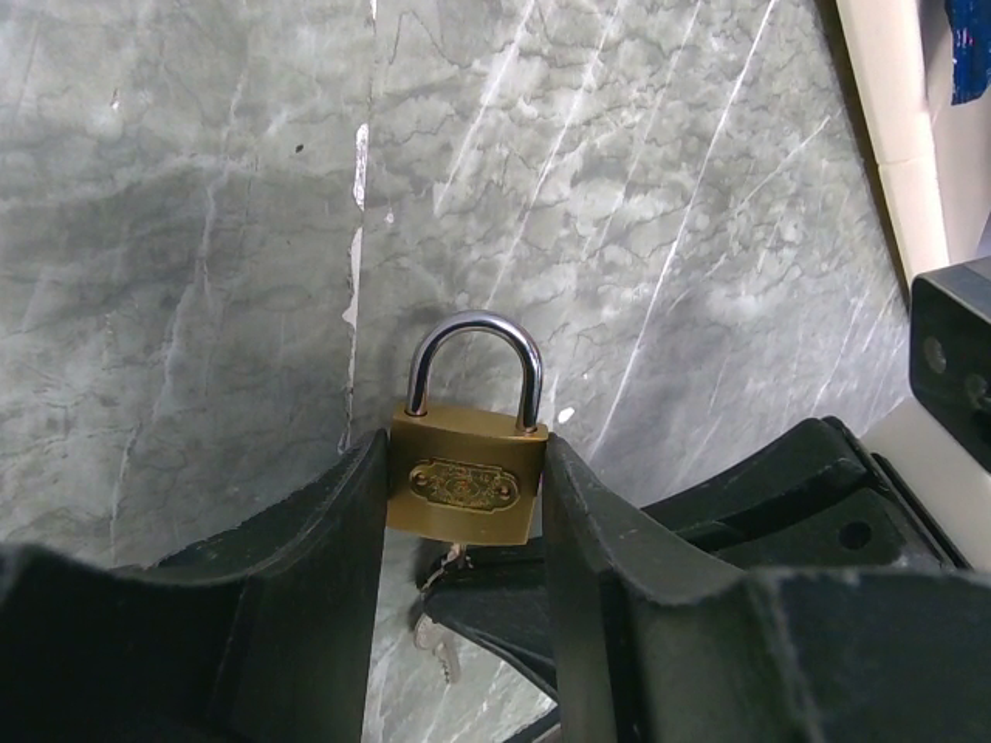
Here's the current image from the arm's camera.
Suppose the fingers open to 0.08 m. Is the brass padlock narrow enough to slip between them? yes
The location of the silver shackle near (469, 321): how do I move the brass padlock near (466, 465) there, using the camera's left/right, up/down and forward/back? 0.001 m right, 0.033 m up, 0.008 m back
